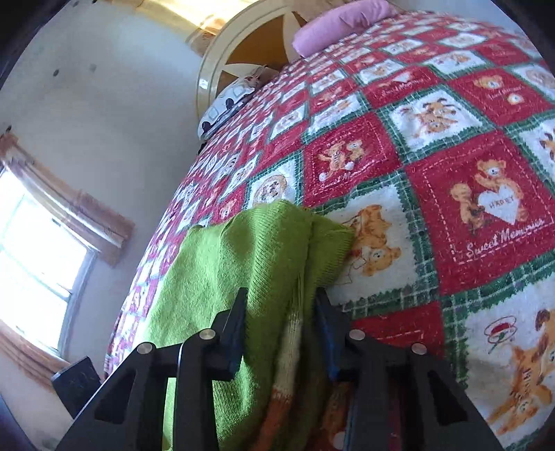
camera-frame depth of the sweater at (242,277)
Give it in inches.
5.1 inches, roughly.
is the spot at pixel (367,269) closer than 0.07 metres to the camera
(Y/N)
N.
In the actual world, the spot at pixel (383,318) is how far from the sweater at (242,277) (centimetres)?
About 8.4 centimetres.
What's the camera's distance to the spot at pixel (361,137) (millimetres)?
The camera is 170 millimetres from the spot at pixel (361,137).
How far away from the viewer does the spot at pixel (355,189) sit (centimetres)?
Close to 14.6 centimetres.
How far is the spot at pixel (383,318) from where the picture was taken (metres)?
Roughly 0.088 metres from the viewpoint.
